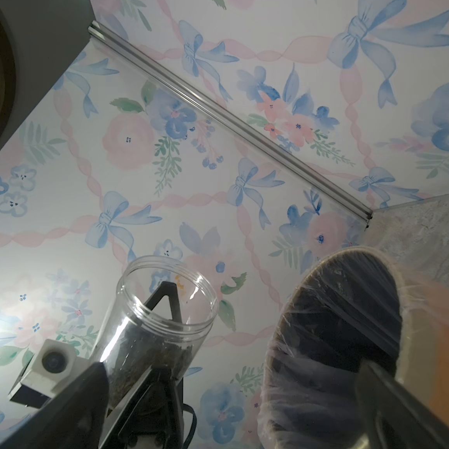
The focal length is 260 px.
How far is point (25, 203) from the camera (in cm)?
62.8
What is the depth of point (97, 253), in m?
0.659
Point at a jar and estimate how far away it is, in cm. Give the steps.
Location: (142, 339)
Edges: (106, 313), (191, 360)
Apparent size = sqrt((191 - 106)**2 + (360 - 313)**2) = 97 px
Actual size ~ 7.7 cm
Depth = focal length * actual size / apparent size = 260 * 7.7 / 97 = 20.6 cm
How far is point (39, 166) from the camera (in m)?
0.645
